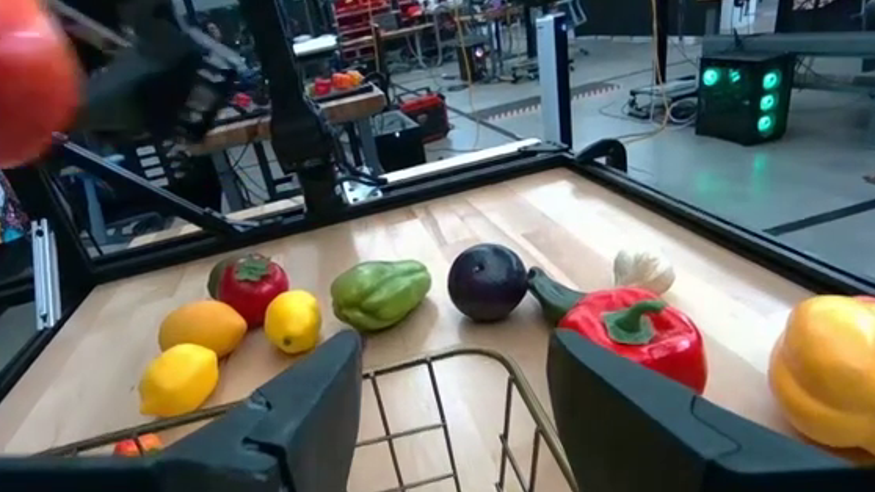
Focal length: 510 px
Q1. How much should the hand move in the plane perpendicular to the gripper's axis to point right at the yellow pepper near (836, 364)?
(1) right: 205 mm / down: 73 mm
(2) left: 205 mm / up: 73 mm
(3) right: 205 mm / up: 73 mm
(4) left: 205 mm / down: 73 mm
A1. 1

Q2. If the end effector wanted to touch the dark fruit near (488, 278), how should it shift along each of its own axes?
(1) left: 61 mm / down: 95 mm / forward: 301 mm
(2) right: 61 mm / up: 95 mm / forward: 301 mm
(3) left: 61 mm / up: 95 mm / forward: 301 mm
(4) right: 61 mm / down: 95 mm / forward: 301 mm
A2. 4

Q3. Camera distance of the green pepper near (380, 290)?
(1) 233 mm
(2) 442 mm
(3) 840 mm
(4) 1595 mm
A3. 2

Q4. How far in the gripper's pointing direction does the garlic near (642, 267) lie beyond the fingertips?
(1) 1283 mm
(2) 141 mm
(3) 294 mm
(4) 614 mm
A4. 3

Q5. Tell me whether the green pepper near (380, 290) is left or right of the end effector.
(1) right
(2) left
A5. 2

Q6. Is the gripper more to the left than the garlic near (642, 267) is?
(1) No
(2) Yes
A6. 2

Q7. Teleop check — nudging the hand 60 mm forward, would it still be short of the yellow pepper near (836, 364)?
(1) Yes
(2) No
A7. 1

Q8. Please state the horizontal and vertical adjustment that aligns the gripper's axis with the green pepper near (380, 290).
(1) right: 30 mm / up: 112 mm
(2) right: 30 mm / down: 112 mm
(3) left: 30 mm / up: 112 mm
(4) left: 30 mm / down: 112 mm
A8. 4

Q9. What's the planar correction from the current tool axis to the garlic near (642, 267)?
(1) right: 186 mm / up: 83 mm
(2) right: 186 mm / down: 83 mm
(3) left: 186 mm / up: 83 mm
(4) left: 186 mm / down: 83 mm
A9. 2

